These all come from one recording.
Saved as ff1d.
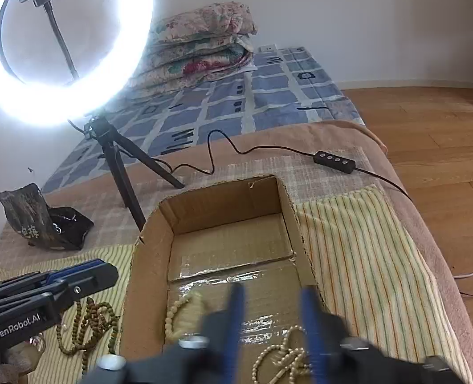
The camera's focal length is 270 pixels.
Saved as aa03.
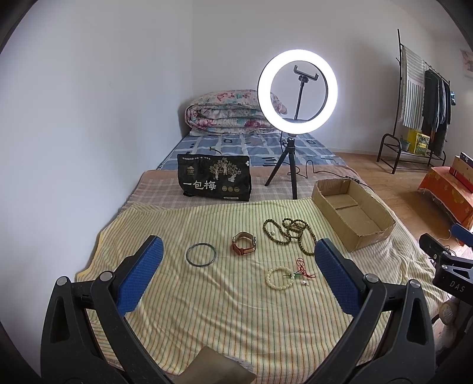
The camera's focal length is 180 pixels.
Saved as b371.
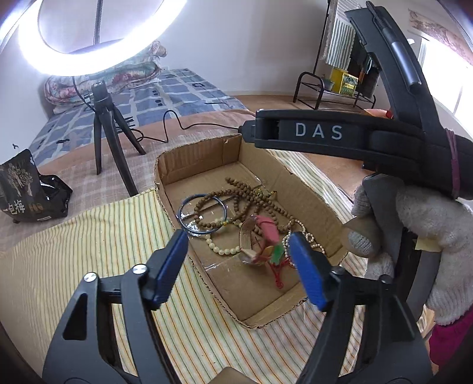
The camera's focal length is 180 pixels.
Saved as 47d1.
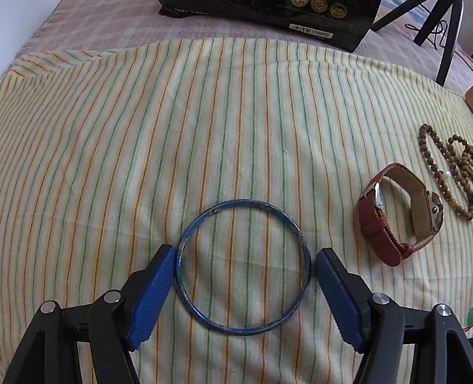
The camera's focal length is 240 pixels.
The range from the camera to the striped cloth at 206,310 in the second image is 11.1 inches.
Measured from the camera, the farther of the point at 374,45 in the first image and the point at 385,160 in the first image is the point at 374,45 in the first image.
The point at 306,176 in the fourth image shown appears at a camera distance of 5.4 inches.
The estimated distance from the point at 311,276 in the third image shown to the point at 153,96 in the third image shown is 33.8 inches.
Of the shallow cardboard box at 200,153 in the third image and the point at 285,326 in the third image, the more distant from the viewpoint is the shallow cardboard box at 200,153 in the third image.
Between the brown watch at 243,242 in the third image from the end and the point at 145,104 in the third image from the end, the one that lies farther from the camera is the point at 145,104 in the third image from the end.
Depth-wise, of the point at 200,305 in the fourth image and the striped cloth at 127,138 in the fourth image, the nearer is the point at 200,305 in the fourth image.
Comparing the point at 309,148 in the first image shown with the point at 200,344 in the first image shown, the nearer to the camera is the point at 200,344 in the first image shown.
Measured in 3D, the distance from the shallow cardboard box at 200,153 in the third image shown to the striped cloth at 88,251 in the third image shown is 9.7 inches.
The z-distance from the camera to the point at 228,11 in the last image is 7.7 inches.
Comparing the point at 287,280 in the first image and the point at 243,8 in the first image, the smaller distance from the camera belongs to the point at 287,280 in the first image.
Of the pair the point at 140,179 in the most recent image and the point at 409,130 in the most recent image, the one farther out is the point at 409,130 in the most recent image.
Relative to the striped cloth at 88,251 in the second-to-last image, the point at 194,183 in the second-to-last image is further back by 4.4 inches.
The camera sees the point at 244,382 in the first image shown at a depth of 7.9 inches.
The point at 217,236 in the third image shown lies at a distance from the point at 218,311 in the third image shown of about 4.0 inches.
